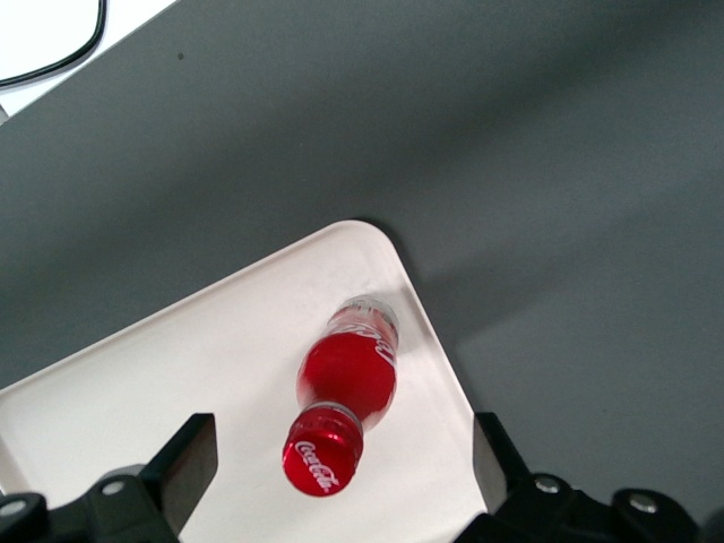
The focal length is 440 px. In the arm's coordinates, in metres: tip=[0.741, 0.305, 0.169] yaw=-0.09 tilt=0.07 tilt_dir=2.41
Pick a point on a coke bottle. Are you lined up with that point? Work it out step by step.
Coke bottle: pixel (348, 390)
Spot straight below the gripper: (341, 415)
Offset right in the picture ~ -0.001 m
Offset up in the picture ~ -0.004 m
Picture right, in the arm's axes = (cos(yaw), sin(yaw)) = (cos(-0.09), sin(-0.09)) = (0.996, -0.090)
Picture up, in the arm's axes = (-sin(yaw), cos(yaw)) = (0.090, 0.996)
Move = offset right * picture right + offset up * picture up = -0.001 * (0.996, -0.090) + (-0.004) * (0.090, 0.996) = (-0.001, -0.004) m
New position = tip + move = (0.741, 0.305) + (-0.001, -0.004) = (0.740, 0.301) m
Distance to move = sqrt((-0.001)**2 + (-0.004)**2) = 0.004 m
Lined up (within 0.02 m)? 0.004 < 0.02, so yes
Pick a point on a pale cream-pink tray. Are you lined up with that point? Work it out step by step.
Pale cream-pink tray: pixel (170, 385)
Spot straight below the gripper: (341, 415)
Offset right in the picture ~ -0.157 m
Offset up in the picture ~ -0.049 m (measured in the arm's xy plane; from this camera angle, the point appears above the landing spot)
Picture right, in the arm's axes = (cos(yaw), sin(yaw)) = (cos(-0.09), sin(-0.09)) = (0.996, -0.090)
Picture up, in the arm's axes = (-sin(yaw), cos(yaw)) = (0.090, 0.996)
Move = offset right * picture right + offset up * picture up = -0.157 * (0.996, -0.090) + (-0.049) * (0.090, 0.996) = (-0.161, -0.035) m
New position = tip + move = (0.741, 0.305) + (-0.161, -0.035) = (0.580, 0.270) m
Distance to move = sqrt((-0.161)**2 + (-0.035)**2) = 0.165 m
Lined up (within 0.02 m)? 0.165 >= 0.02, so no
